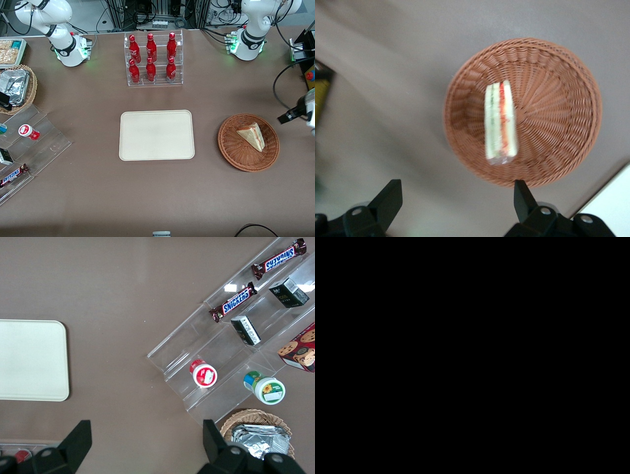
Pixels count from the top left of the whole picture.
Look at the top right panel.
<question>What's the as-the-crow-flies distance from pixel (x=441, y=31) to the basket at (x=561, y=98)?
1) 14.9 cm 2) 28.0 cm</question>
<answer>2) 28.0 cm</answer>
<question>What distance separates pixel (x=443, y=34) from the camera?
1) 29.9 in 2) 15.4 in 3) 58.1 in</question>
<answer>2) 15.4 in</answer>
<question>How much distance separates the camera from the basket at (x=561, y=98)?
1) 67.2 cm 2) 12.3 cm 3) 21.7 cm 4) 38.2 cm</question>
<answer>4) 38.2 cm</answer>
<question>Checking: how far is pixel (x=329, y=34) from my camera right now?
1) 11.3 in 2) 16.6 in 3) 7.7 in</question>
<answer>2) 16.6 in</answer>
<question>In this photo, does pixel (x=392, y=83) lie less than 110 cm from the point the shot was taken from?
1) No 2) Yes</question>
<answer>2) Yes</answer>
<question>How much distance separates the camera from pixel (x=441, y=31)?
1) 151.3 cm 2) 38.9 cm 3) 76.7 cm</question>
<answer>2) 38.9 cm</answer>
